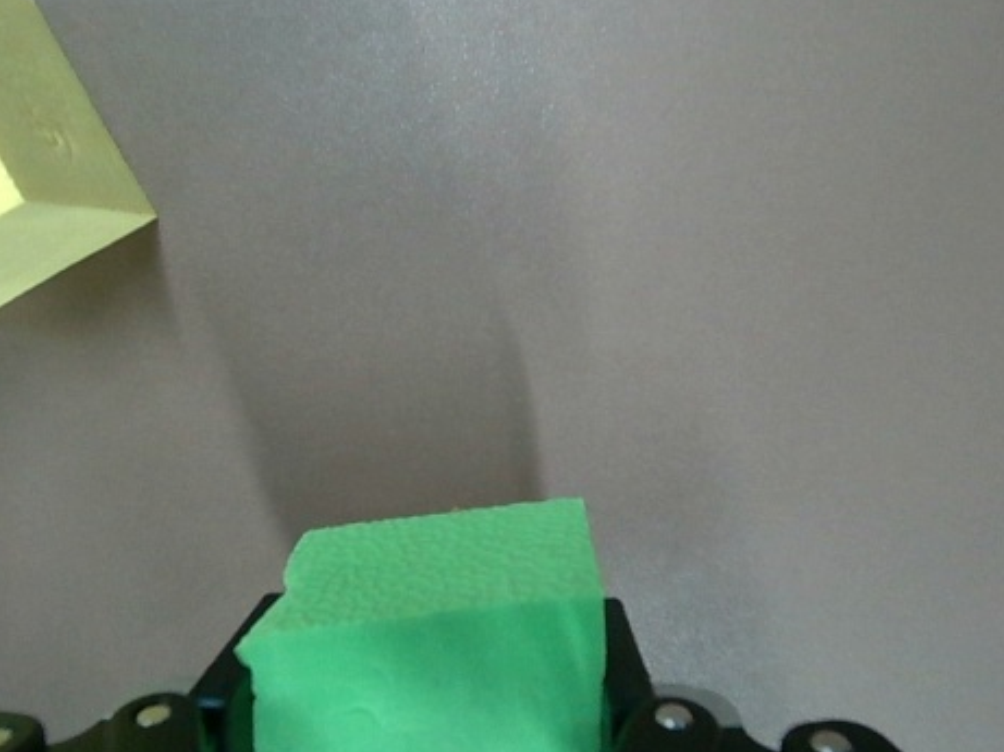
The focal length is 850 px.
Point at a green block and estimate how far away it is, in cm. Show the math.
Pixel: (425, 661)
Edge pixels: (254, 710), (601, 676)
Size in the image = sqrt((601 - 254)**2 + (710 - 676)**2) = 349 px
True size ~ 5.2 cm
Depth = focal length * true size / size in the image = 850 * 5.2 / 349 = 12.7 cm
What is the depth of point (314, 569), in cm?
14.4
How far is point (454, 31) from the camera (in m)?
0.208
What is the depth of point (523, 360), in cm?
21.8
